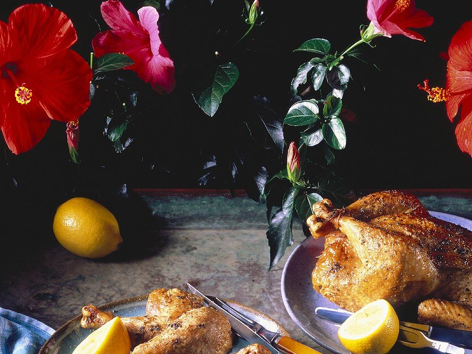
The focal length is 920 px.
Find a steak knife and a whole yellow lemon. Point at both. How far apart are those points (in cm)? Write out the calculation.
Steak knife: at (454, 335), depth: about 91.6 cm
Whole yellow lemon: at (86, 228), depth: about 109.1 cm
Gap in the image plane: about 41.4 cm
Depth gap = 109.1 - 91.6 = 17.5 cm
Straight-line distance = sqrt(gap in the image plane^2 + depth gap^2) = sqrt(41.4^2 + 17.5^2) = 44.9 cm
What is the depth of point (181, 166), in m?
1.179
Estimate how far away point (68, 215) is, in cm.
109.4
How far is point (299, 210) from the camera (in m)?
1.051
